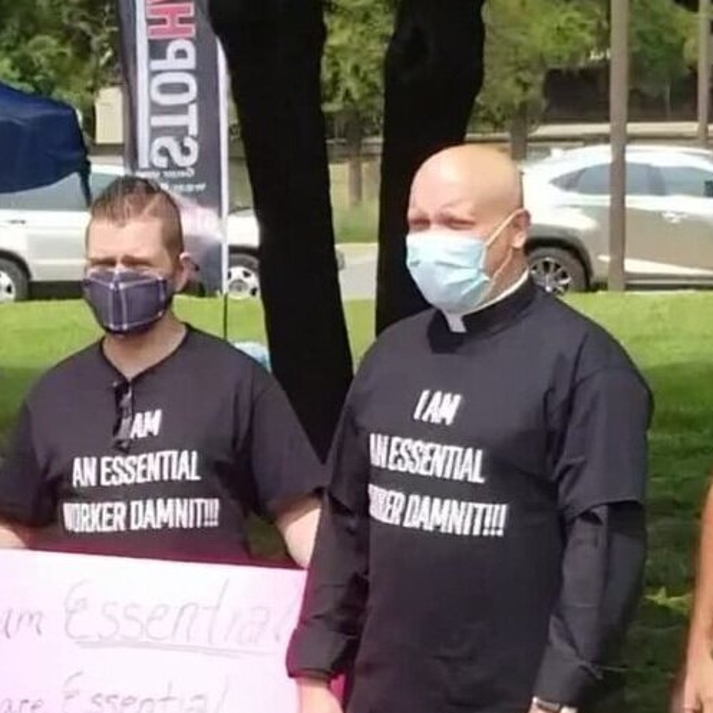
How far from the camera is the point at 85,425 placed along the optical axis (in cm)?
689

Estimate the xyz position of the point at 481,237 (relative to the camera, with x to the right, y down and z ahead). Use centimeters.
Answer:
(20, -19, 612)

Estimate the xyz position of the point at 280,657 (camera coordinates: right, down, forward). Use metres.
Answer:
(-0.14, 0.55, 6.93)

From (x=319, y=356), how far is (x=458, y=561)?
23.9ft

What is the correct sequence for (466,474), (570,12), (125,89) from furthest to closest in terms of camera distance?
(570,12) > (125,89) > (466,474)

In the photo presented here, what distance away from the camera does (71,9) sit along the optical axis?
199 feet

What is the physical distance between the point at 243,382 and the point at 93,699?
0.68 meters

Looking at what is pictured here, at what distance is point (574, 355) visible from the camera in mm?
6065

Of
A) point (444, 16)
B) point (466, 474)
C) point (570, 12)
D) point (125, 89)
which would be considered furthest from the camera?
point (570, 12)

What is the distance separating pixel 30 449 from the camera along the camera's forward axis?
6.98 m

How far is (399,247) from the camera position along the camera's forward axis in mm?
12862

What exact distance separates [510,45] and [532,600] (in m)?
56.5

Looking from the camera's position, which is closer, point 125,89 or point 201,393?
point 201,393

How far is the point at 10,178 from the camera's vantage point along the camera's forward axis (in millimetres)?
13765

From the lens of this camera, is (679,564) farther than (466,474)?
Yes

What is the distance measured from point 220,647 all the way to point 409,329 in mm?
885

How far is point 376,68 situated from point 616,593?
54255mm

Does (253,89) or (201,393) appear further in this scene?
(253,89)

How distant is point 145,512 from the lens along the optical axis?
6.85m

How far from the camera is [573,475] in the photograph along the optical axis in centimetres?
597

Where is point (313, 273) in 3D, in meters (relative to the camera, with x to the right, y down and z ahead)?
(-0.15, -0.29, 13.40)

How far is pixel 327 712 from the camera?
651cm

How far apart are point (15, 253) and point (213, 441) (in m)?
33.5
